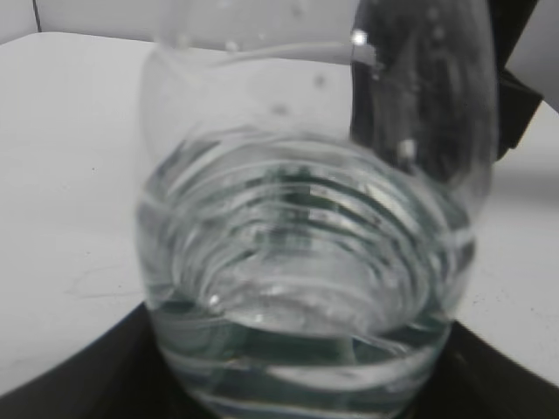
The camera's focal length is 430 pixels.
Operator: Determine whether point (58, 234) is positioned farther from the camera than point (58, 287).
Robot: Yes
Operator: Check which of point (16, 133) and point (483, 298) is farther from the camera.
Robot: point (16, 133)
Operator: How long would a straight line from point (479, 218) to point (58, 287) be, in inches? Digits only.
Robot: 8.0
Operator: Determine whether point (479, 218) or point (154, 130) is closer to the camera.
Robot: point (479, 218)
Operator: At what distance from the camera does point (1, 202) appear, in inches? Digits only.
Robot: 8.8
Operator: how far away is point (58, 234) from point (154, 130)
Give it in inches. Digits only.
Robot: 4.3
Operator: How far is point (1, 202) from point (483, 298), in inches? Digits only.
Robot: 9.3
